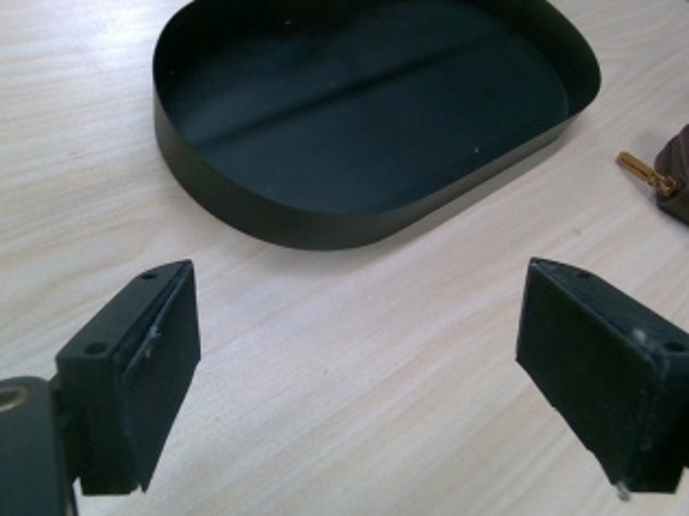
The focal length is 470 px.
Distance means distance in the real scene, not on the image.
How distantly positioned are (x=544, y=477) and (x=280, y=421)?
4.28 inches

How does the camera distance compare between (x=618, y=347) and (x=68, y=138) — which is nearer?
(x=618, y=347)

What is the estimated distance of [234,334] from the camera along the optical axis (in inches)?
7.23

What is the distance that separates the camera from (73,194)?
19.2 centimetres

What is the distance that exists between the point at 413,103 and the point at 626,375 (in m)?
0.24

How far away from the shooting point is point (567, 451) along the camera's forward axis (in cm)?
20.2

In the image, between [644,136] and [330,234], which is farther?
[644,136]

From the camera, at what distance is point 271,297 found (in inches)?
7.74

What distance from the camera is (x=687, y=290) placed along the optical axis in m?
0.28

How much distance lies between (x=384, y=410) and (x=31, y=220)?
16.0cm

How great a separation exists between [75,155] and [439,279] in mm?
175

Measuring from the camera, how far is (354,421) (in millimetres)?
182

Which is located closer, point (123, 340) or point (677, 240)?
point (123, 340)

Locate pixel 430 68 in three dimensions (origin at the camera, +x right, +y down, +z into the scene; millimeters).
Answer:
(55, -122, 307)

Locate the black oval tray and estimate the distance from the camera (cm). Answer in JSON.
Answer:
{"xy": [310, 223], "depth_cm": 19.4}

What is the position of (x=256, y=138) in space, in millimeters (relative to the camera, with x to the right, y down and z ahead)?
(-45, -60, 237)

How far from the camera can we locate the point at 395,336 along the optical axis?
0.672ft

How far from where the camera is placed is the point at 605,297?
0.280ft
